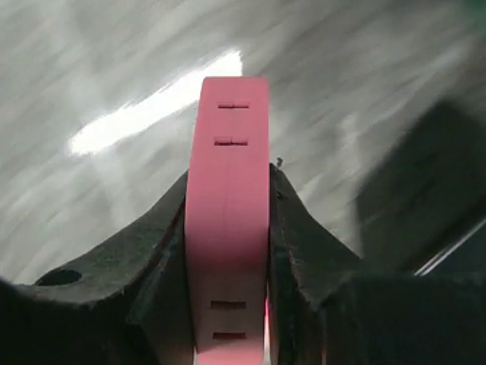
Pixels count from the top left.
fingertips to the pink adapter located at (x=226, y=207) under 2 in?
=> yes
